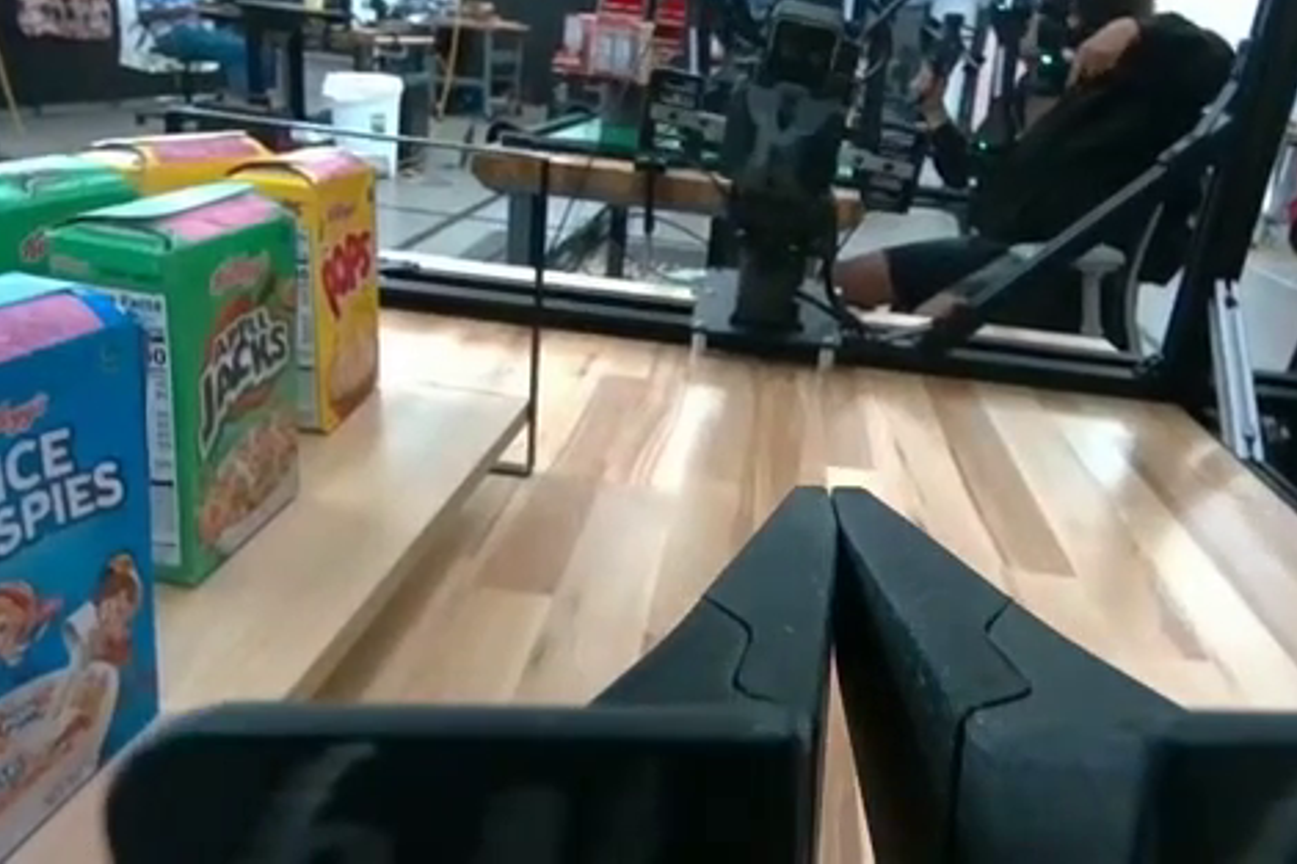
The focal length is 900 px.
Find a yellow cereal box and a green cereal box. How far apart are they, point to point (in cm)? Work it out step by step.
Yellow cereal box: at (318, 183), depth ≈ 40.4 cm
Green cereal box: at (189, 252), depth ≈ 28.6 cm
Offset across the image ≈ 5.0 cm
Depth offset = 40.4 - 28.6 = 11.8 cm
Distance = √(offset across the image² + depth offset²) = √(5.0² + 11.8²) = 12.8 cm
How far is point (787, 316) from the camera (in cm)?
76.6
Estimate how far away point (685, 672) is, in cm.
6.2
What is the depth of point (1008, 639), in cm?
6.8
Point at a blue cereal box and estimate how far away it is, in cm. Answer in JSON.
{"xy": [12, 597], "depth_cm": 20.4}
